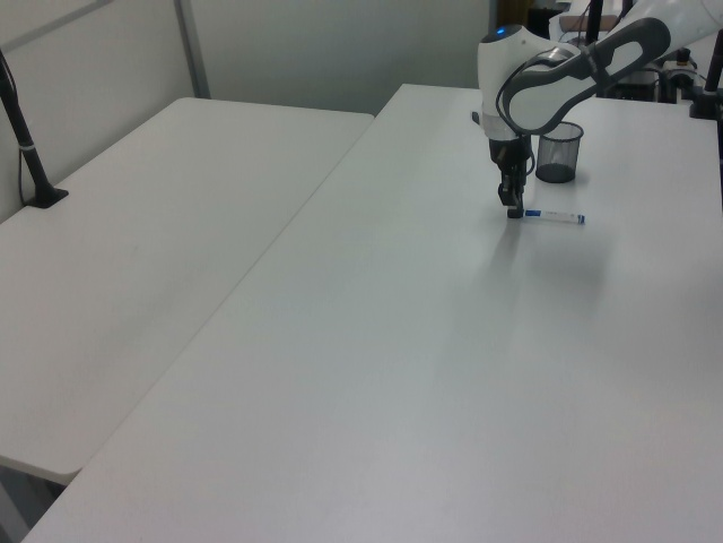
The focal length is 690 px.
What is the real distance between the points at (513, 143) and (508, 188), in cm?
8.1
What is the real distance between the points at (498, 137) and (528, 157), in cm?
7.5
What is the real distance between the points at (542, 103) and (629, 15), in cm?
16.4
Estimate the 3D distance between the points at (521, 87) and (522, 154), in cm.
20.3
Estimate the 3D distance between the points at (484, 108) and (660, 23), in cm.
33.5
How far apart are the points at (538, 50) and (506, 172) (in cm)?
23.0
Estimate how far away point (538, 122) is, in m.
1.058
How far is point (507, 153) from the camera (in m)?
1.231
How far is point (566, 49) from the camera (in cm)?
110.7
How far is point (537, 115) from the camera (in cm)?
105.1
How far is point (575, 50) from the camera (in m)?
1.112
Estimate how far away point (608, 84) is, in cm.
99.2
